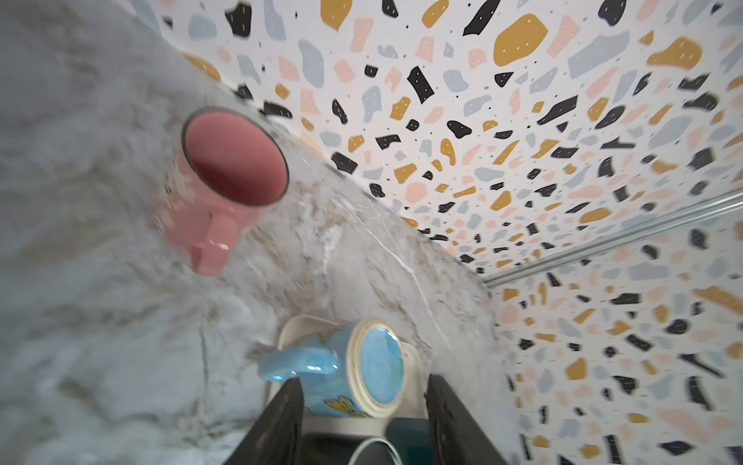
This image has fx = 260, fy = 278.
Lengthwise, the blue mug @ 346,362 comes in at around 141 mm.
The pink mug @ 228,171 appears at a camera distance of 265 mm.
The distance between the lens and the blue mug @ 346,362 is 228 mm.
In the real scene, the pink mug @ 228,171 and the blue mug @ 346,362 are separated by 210 mm, point to point.
